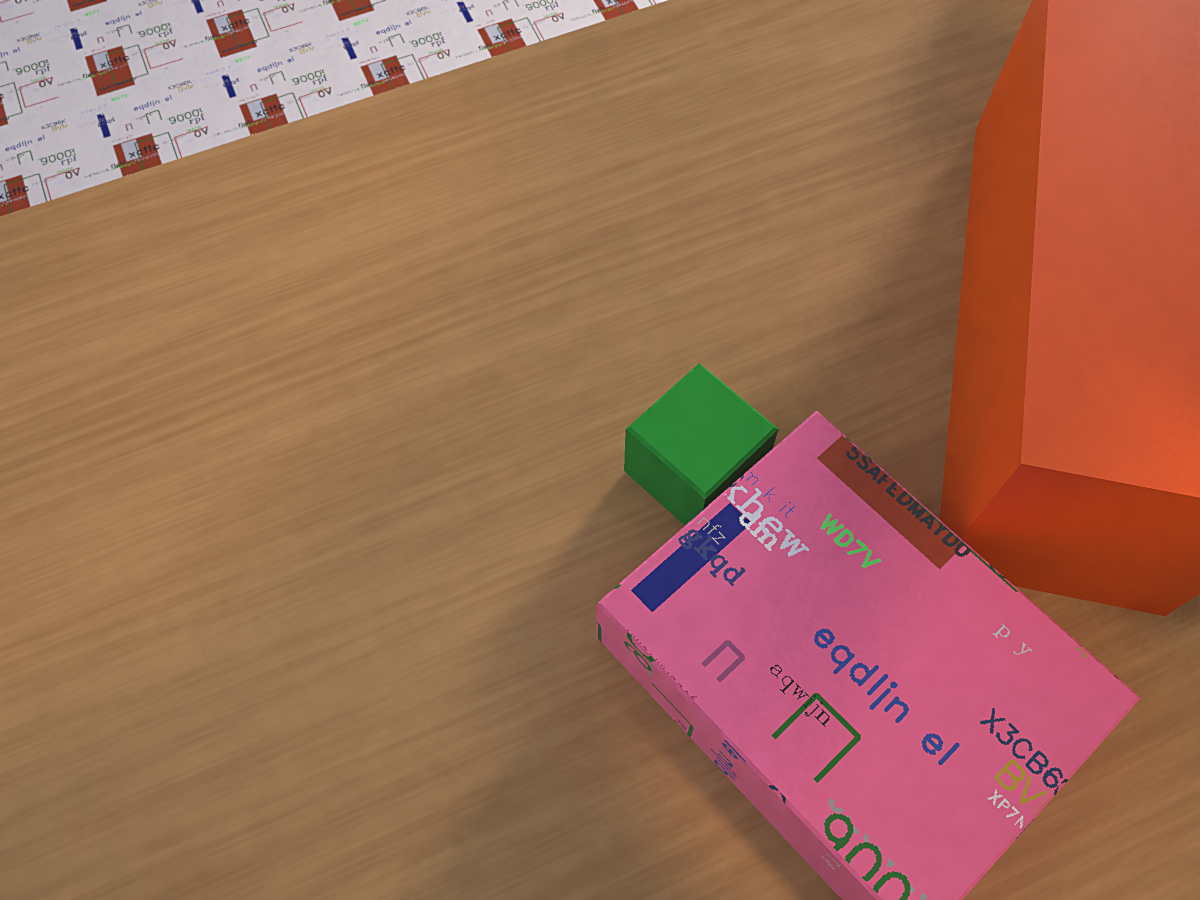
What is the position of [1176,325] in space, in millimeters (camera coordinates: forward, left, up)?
(234, -122, 26)

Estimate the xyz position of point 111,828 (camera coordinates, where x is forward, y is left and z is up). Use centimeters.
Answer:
(25.1, 11.1, -8.6)

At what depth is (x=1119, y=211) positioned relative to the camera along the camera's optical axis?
0.810 ft

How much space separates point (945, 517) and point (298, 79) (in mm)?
1322

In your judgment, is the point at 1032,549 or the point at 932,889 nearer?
the point at 932,889

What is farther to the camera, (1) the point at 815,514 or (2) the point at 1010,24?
(2) the point at 1010,24

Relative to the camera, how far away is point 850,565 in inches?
9.77

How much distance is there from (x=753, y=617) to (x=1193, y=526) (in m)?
0.09

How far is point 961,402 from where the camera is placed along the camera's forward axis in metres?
0.28

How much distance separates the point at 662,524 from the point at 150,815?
138 mm

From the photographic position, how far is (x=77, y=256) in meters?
0.32

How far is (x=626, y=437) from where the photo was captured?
0.27 meters

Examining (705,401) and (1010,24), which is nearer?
(705,401)

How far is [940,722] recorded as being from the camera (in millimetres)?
233

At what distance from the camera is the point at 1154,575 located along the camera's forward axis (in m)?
0.25

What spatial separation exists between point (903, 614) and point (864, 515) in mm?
24

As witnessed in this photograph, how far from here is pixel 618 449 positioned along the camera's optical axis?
0.29 metres
